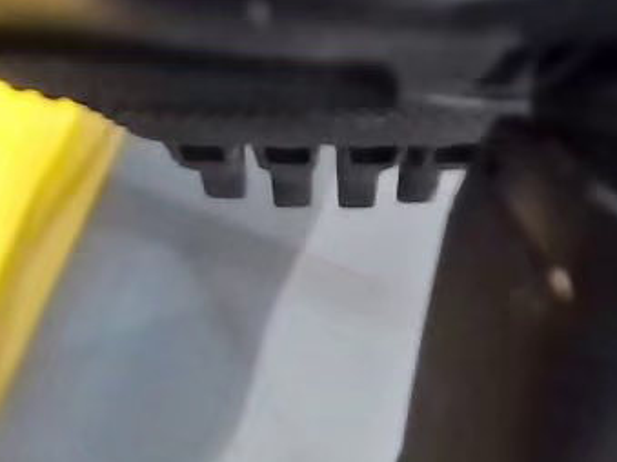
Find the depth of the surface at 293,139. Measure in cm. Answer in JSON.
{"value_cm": 7.1}
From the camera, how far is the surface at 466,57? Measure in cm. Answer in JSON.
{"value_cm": 5.1}
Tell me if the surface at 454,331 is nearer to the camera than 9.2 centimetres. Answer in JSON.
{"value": true}
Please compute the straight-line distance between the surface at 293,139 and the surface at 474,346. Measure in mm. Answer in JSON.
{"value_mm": 34}
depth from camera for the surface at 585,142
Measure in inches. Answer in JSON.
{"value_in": 2.1}
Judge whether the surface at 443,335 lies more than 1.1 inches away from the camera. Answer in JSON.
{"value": true}
